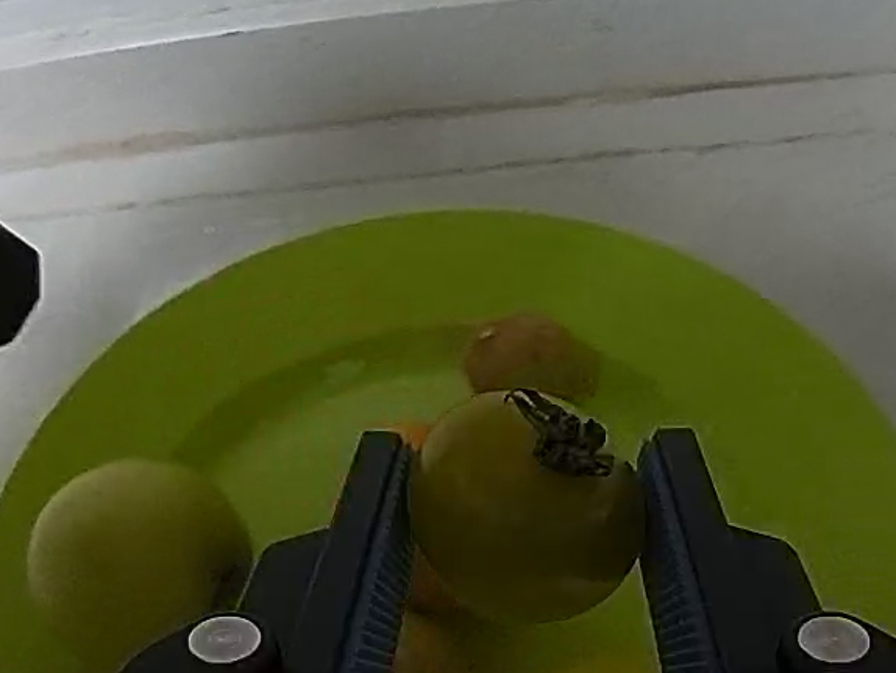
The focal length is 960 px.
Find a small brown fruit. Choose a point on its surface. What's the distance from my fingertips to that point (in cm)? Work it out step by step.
Where the fingertips would meet: pixel (536, 461), depth ~ 12.9 cm
Small brown fruit: pixel (522, 355), depth ~ 22.6 cm
Ahead = object depth - fingertip depth = 22.6 - 12.9 = 9.7 cm
Right of the fingertips ~ -0.3 cm
Down from the fingertips ~ 0.1 cm
Straight-line distance = sqrt(ahead**2 + right**2 + down**2) = sqrt(9.7**2 + (-0.3)**2 + 0.1**2) = 9.7 cm
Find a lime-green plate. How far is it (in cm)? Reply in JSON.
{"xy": [842, 422], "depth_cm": 21.6}
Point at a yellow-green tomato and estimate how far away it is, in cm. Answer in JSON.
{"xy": [526, 505], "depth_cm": 9.9}
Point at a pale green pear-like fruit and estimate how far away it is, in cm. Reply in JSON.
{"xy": [131, 537], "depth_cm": 16.8}
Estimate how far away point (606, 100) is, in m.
0.335
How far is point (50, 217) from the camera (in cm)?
30.8
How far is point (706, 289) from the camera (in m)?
0.247
